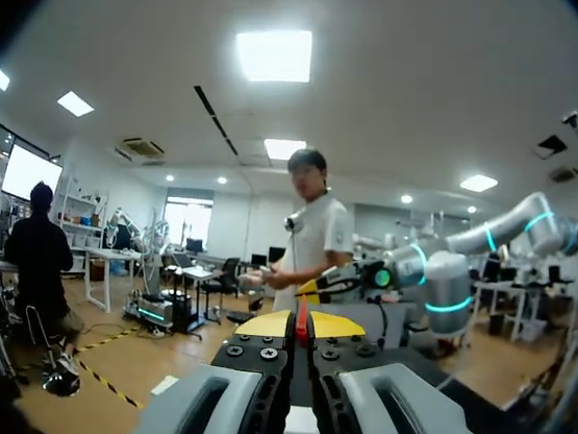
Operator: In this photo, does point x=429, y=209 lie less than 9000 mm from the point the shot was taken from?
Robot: yes
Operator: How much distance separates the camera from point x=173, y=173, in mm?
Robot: about 4355 mm
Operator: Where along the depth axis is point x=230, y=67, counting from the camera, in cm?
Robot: about 161.7 cm
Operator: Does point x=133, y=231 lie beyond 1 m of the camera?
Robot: yes
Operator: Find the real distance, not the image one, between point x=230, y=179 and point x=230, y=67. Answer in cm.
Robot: about 305.9 cm
